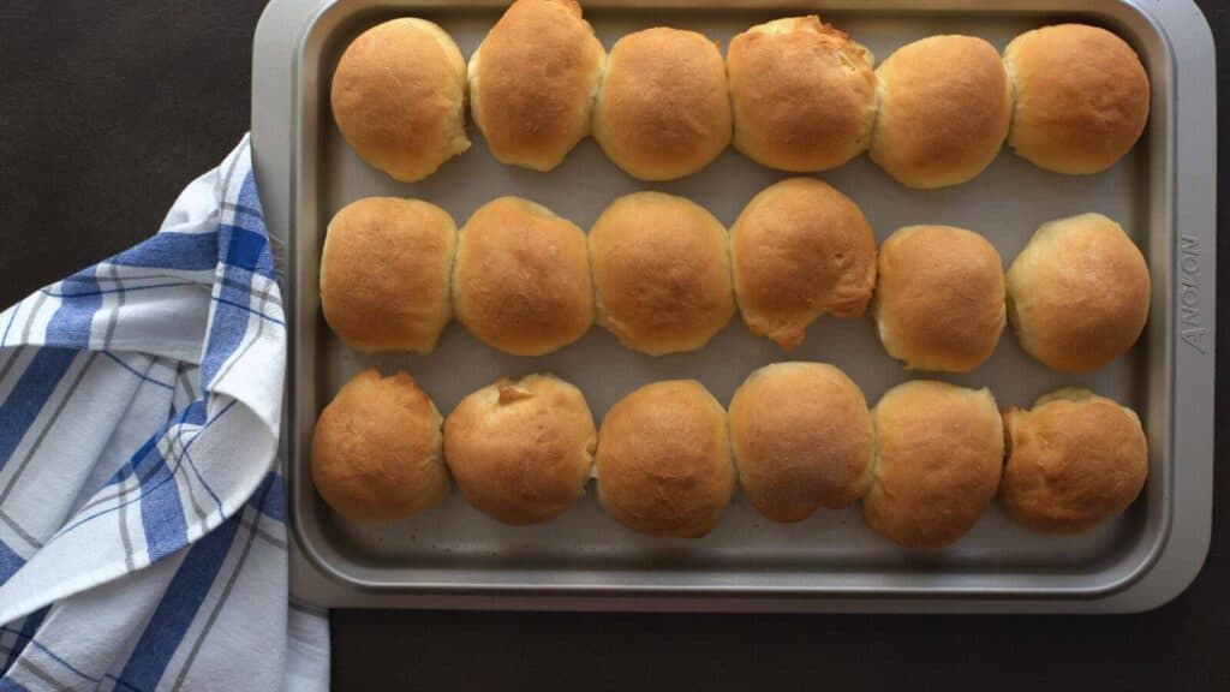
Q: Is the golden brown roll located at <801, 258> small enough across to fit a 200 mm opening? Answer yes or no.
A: Yes
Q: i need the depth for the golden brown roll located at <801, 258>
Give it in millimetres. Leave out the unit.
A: 526
